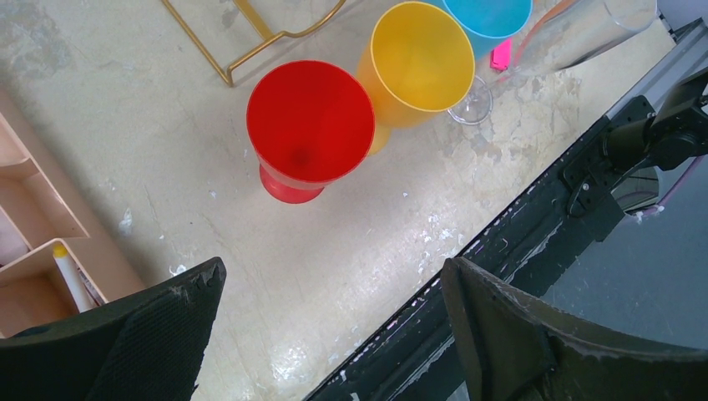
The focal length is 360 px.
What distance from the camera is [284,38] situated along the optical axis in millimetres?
402

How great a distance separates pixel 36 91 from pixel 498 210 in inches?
20.06

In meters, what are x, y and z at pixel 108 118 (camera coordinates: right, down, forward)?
(-0.247, -0.084, 0.348)

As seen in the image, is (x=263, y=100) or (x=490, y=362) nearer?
(x=490, y=362)

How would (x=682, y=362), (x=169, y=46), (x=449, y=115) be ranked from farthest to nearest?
(x=449, y=115)
(x=169, y=46)
(x=682, y=362)

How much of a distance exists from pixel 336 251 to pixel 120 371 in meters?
0.32

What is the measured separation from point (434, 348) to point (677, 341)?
37.6 centimetres

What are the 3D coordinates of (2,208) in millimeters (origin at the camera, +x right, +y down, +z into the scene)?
(-270, 3, 269)

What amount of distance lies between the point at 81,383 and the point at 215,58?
1.234 ft

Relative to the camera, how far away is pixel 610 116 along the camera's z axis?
20.43 inches

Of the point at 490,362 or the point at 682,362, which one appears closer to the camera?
the point at 682,362

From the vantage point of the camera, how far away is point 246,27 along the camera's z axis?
0.39 metres

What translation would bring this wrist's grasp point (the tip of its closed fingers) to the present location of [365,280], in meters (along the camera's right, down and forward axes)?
(0.014, 0.060, 0.254)

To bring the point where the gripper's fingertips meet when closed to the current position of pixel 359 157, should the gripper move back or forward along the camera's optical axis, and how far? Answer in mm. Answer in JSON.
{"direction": "forward", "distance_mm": 90}

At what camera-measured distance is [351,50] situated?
42.1 centimetres

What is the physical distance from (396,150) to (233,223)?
0.20 m

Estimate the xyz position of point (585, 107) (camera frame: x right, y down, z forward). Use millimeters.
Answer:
(323, -138, 507)

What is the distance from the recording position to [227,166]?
1.226ft

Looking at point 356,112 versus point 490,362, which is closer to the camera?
point 490,362

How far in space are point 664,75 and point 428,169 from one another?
0.43 metres

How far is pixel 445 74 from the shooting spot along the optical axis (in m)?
0.30

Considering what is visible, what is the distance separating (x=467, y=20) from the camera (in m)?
0.35

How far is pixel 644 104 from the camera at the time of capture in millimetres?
522

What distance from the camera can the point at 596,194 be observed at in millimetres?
481

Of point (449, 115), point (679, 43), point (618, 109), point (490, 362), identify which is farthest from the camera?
point (679, 43)

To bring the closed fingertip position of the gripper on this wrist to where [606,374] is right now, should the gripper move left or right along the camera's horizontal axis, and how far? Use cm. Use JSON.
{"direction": "right", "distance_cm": 4.9}

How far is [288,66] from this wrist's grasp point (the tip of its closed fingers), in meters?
0.15
